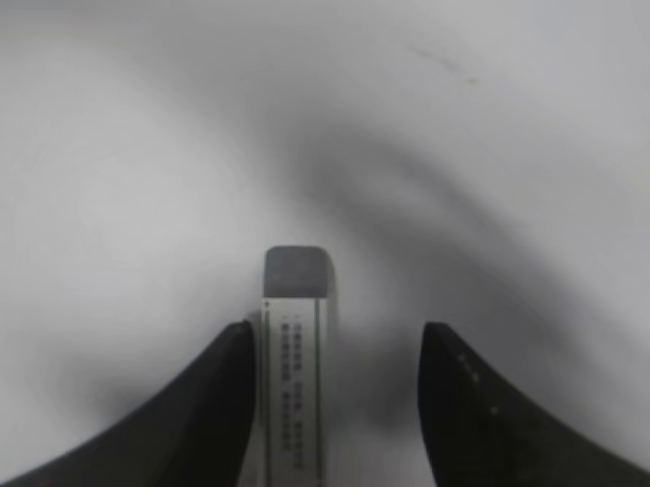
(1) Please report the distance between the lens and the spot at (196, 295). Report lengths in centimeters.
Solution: Its depth is about 12.8 cm.
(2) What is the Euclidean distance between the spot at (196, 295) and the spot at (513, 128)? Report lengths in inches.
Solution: Around 3.7 in, point to point.
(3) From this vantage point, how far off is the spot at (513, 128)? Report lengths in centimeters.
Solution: Close to 13.5 cm.
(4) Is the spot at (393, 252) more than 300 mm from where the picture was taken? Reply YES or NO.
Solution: NO
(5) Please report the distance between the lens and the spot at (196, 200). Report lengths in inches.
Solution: That's 5.0 in.
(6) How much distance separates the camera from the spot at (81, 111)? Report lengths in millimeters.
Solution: Looks like 125 mm.
